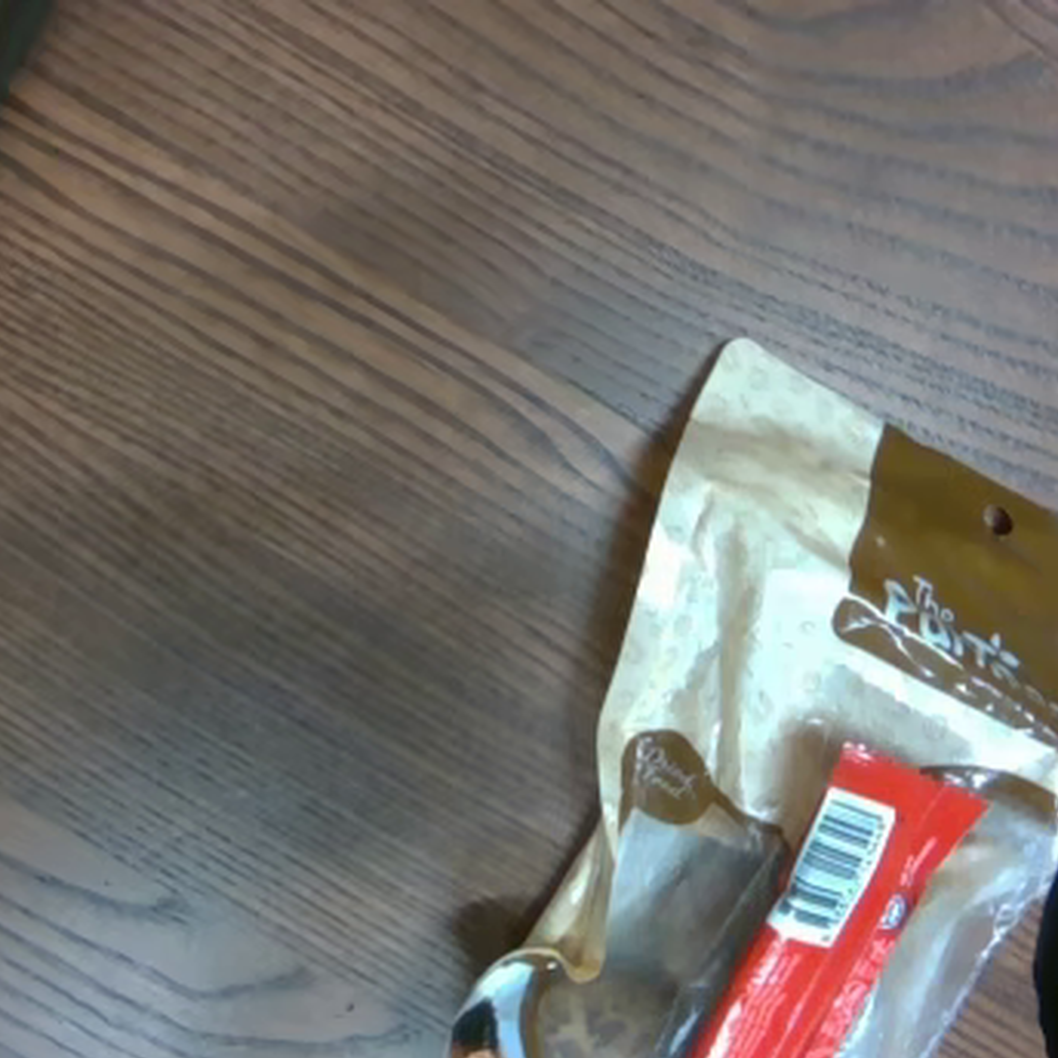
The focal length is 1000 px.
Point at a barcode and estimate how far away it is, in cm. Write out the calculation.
Pixel: (853, 825)
Edge pixels: (801, 940), (867, 797)
Apparent span = √((867 − 801)² + (940 − 797)²) = 157 px
Actual span ≈ 3.3 cm
Distance = focal length × actual span ÷ apparent span = 1000 × 3.3 ÷ 157 = 21.0 cm
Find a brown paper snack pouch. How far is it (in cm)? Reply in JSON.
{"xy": [878, 610], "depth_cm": 21.2}
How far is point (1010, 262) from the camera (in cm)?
23.9
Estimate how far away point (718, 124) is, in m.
0.237
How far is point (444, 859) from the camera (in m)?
0.256
